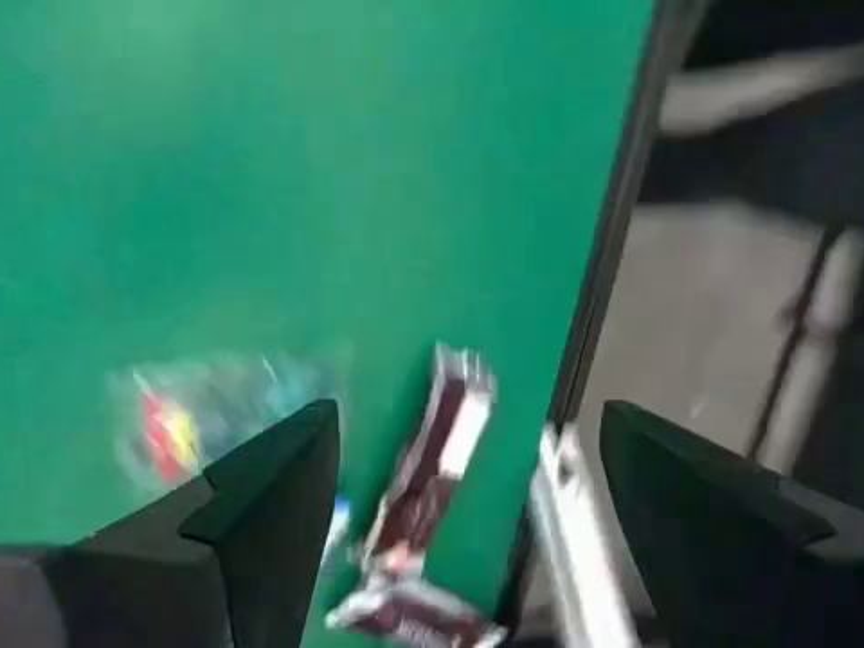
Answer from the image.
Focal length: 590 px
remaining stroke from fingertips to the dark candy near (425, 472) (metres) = 0.10
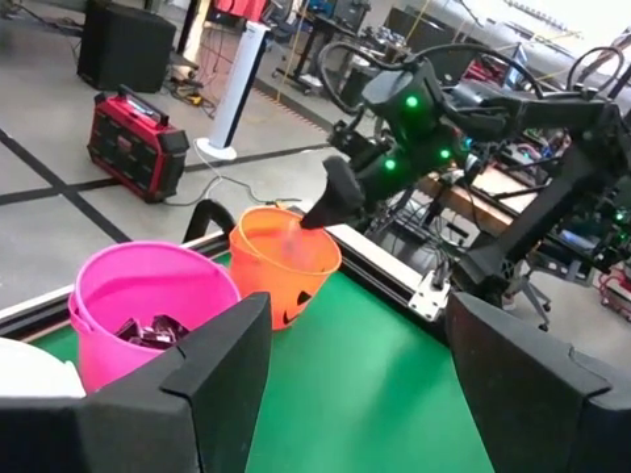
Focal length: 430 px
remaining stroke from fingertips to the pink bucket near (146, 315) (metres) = 0.31
